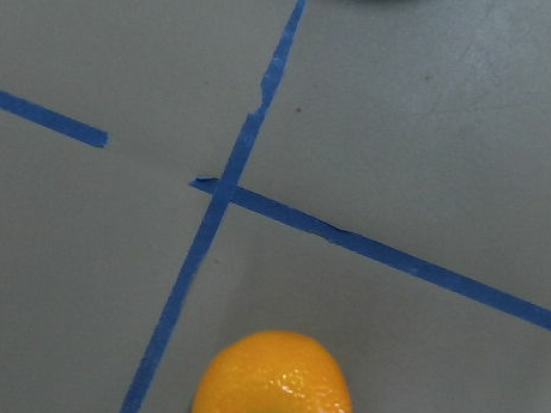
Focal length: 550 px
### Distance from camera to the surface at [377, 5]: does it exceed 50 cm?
no

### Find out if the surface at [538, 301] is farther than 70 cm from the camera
no

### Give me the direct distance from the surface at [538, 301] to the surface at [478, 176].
~7.4 cm

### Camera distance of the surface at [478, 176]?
~29.6 cm

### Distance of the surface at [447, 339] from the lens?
~28.7 cm

